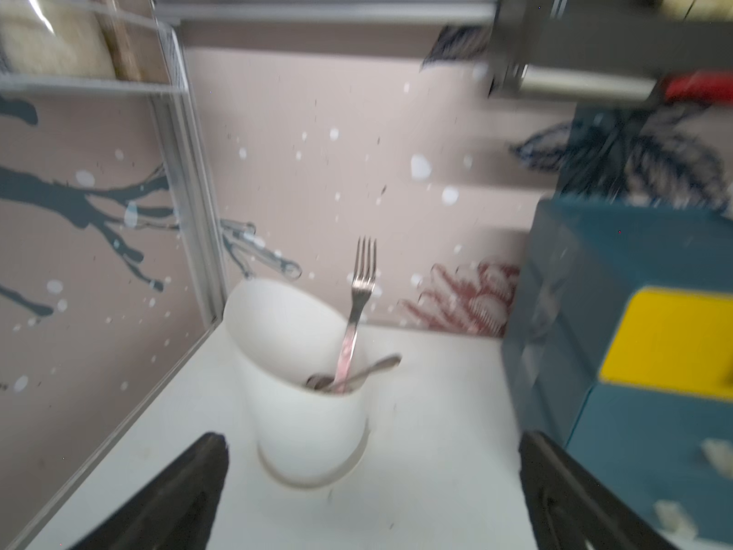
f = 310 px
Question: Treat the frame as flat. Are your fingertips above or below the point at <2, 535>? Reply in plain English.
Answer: In the frame, the fingertips are above the point at <2, 535>.

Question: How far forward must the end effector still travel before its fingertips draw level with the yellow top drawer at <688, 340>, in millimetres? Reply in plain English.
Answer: To be level with the yellow top drawer at <688, 340>, the gripper must still advance 93 mm.

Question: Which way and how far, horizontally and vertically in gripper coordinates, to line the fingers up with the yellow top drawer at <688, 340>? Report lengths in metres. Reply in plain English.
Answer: To line the gripper up with the yellow top drawer at <688, 340> in its own frame, it should move 0.201 m to the right and 0.039 m down.

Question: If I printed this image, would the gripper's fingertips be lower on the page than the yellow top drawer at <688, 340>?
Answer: Yes.

